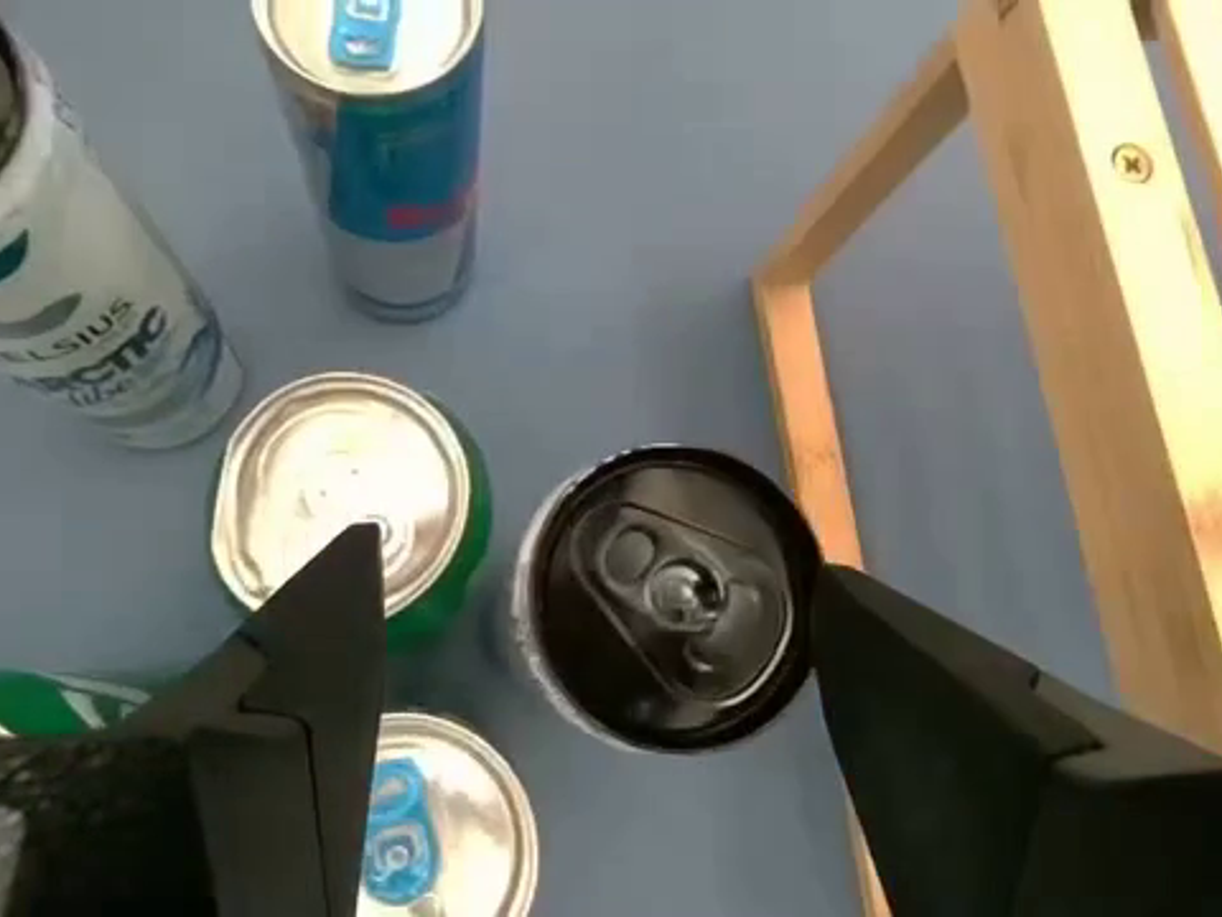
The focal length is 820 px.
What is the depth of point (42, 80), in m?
0.151
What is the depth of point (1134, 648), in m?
0.157
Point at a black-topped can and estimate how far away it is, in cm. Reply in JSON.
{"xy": [670, 556], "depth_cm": 13.6}
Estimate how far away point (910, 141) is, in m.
0.223
